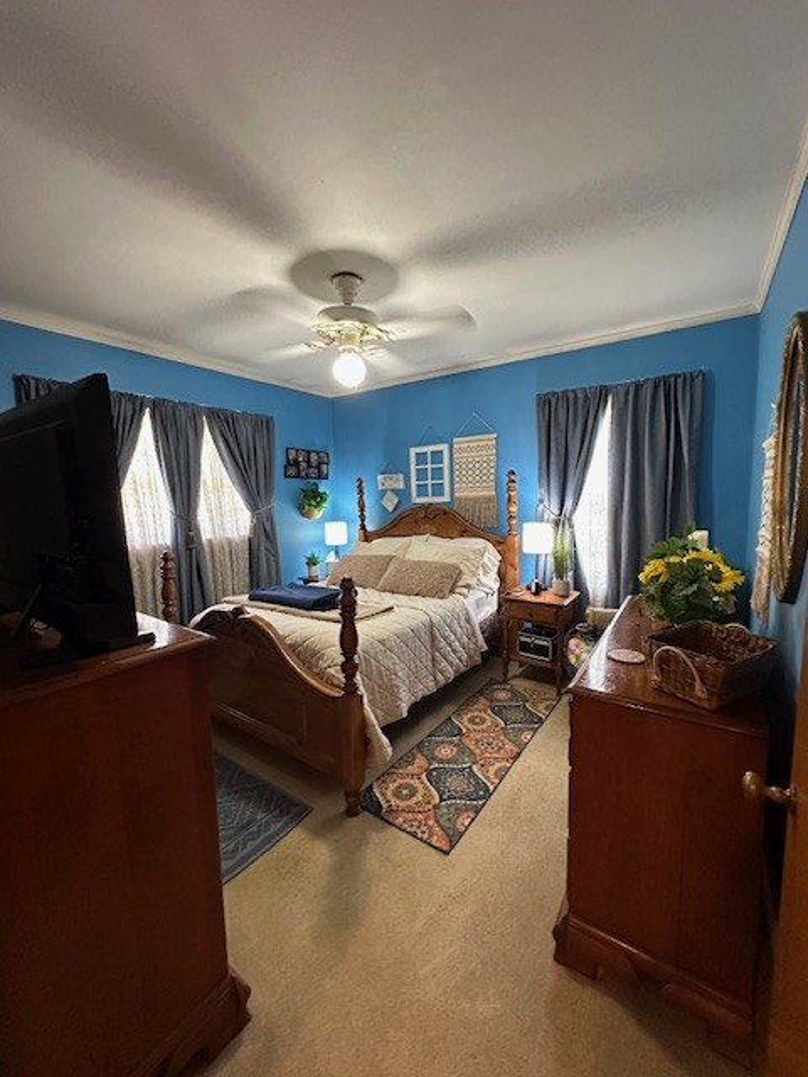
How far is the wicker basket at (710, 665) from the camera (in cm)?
119.8
